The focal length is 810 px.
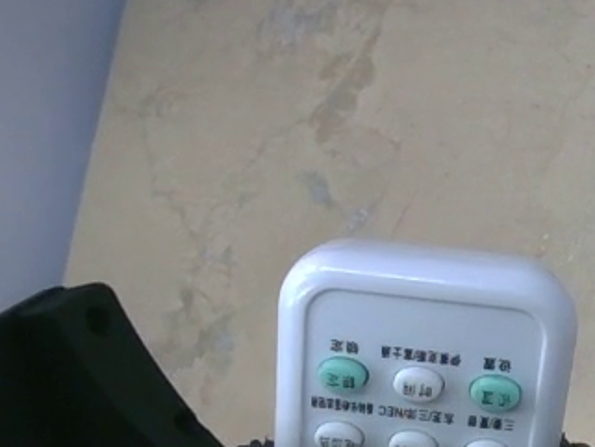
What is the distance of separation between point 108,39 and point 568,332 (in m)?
0.65

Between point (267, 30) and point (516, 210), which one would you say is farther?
point (267, 30)

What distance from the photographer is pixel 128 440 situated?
189 millimetres

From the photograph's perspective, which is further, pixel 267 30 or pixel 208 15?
pixel 208 15

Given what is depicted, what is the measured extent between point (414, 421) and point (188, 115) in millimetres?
494

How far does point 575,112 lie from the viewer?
35.8 centimetres

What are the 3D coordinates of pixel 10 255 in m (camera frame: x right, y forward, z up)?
(-0.230, 0.700, -0.028)

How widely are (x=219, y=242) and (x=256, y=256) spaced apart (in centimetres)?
4.2

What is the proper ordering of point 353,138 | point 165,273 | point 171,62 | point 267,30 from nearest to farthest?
point 353,138 → point 267,30 → point 165,273 → point 171,62

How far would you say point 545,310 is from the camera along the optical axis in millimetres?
121

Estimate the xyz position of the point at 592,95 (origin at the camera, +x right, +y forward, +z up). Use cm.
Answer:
(13.2, 35.3, 5.8)

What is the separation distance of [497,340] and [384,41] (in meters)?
0.36

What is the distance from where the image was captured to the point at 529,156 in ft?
1.22

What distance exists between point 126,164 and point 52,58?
112 mm

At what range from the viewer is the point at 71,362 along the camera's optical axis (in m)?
0.19

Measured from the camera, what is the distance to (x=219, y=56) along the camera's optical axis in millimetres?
583

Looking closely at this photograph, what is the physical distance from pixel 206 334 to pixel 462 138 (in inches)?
9.09

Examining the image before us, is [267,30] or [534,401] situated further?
[267,30]

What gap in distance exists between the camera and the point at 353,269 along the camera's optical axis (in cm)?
12.9

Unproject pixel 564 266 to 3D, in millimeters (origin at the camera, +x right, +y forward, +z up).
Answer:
(120, 348, -19)

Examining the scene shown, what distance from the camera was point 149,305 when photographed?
60.4 centimetres

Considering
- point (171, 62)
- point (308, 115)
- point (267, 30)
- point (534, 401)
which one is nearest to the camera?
point (534, 401)

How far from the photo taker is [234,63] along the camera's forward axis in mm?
569
